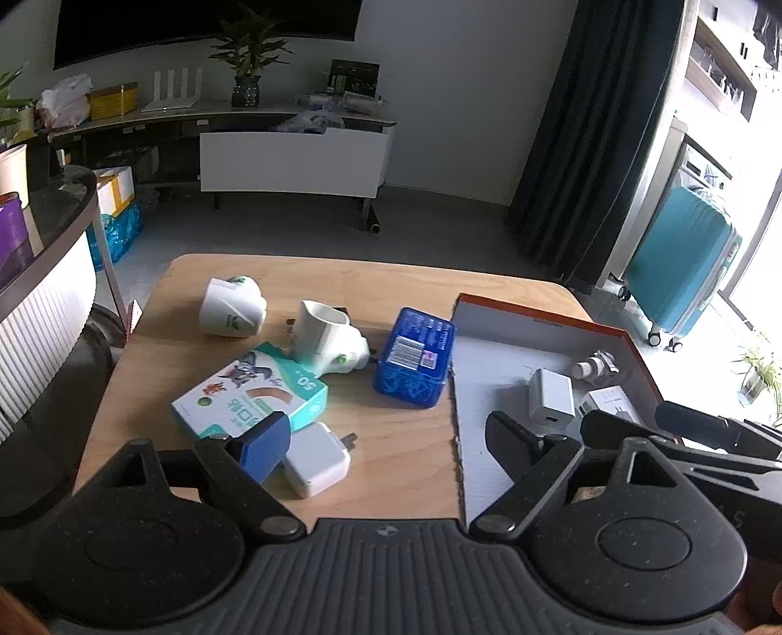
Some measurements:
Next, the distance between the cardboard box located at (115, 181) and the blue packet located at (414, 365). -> Close to 116.2 centimetres.
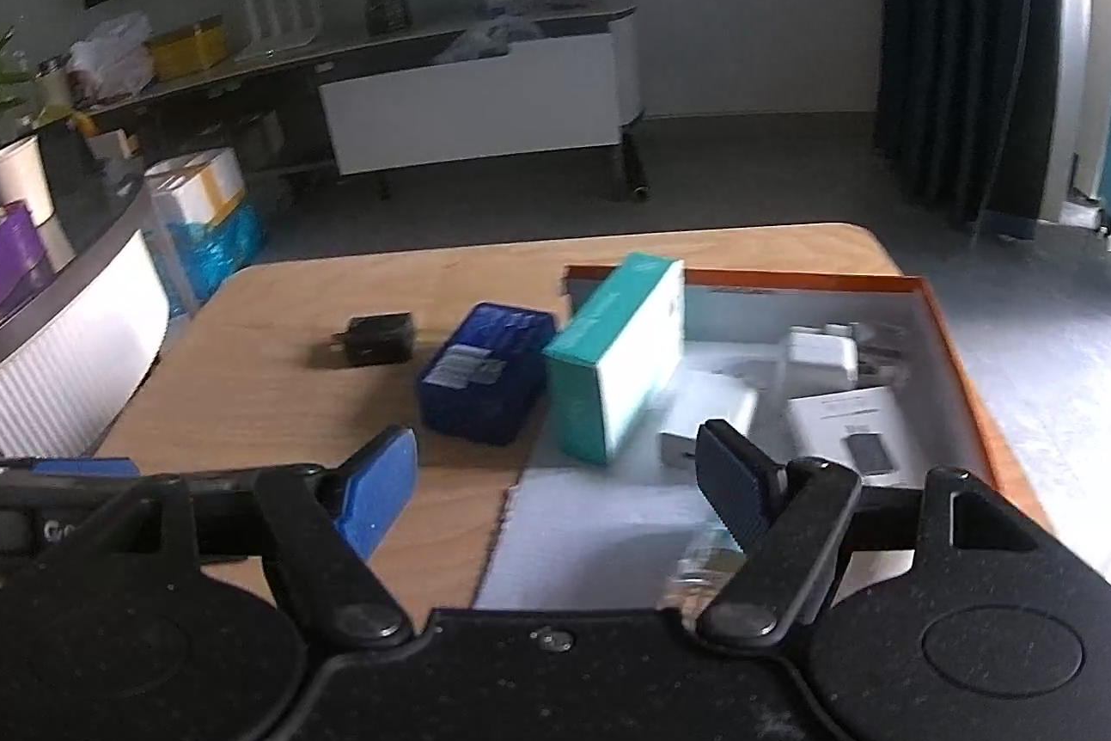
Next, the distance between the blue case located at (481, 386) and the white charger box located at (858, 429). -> Close to 19.3 centimetres.
